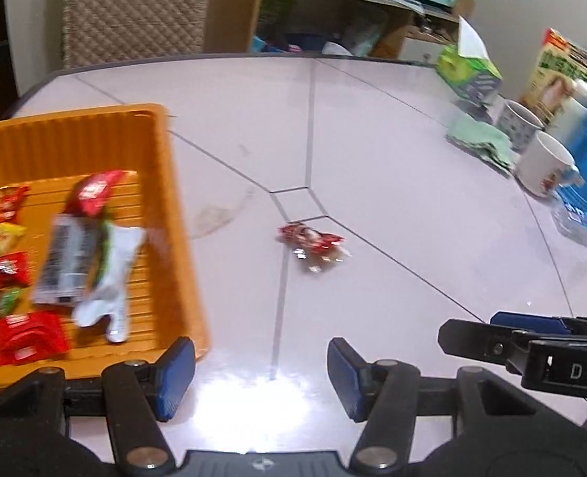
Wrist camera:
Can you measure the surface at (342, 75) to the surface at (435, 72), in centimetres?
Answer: approximately 31.2 cm
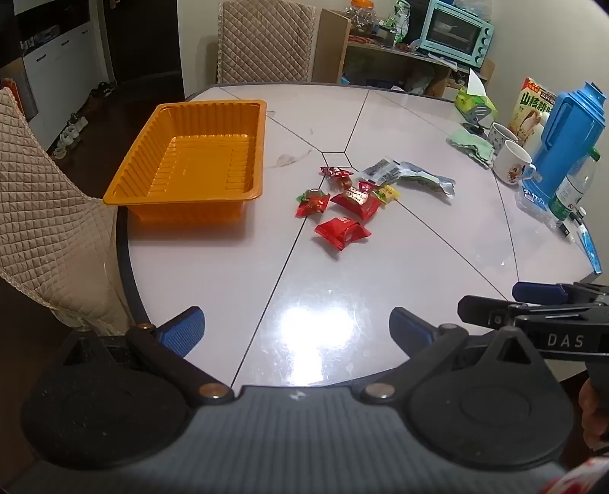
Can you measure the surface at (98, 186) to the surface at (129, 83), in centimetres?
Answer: approximately 177.8 cm
